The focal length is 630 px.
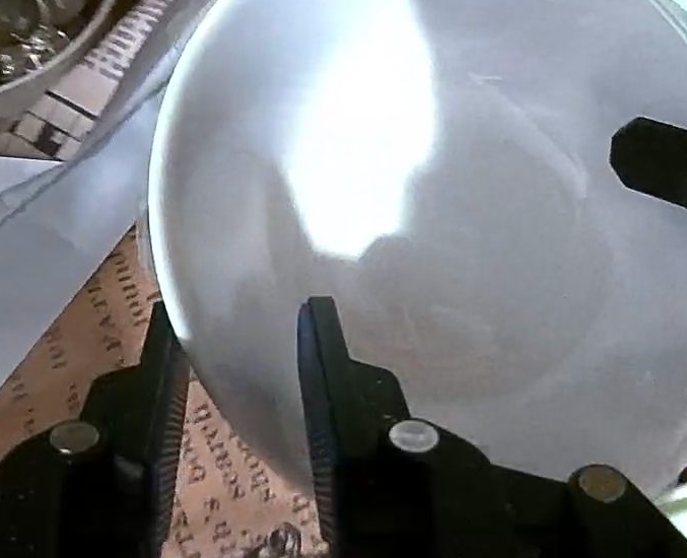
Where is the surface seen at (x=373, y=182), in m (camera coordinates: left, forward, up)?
(-0.008, 0.156, 0.024)

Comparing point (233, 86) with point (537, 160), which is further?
point (537, 160)

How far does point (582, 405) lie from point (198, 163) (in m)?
0.11

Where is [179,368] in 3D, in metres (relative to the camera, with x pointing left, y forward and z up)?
(0.027, 0.103, -0.016)

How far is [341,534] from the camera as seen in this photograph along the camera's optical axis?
0.244ft

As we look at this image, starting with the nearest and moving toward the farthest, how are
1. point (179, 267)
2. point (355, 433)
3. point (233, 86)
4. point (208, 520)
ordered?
point (355, 433) < point (179, 267) < point (233, 86) < point (208, 520)

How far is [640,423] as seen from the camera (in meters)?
0.13

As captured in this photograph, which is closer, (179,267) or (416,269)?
(179,267)

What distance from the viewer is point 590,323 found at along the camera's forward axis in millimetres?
153

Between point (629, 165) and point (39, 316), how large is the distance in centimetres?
18.5

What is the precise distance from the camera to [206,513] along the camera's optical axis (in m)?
0.18

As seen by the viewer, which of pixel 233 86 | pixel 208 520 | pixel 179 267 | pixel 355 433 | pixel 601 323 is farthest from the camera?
pixel 208 520

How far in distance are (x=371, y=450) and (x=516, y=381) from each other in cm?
7.8

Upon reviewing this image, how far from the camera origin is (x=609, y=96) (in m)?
0.15

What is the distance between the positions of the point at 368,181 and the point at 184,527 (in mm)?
116

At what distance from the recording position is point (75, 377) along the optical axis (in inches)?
7.44

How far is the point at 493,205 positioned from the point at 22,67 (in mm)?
163

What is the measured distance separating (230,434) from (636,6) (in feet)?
0.55

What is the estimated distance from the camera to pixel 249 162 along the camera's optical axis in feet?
0.46

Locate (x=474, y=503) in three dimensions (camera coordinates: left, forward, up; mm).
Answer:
(-17, 72, -28)

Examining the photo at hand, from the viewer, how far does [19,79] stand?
18.5 centimetres

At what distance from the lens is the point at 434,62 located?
0.15 m
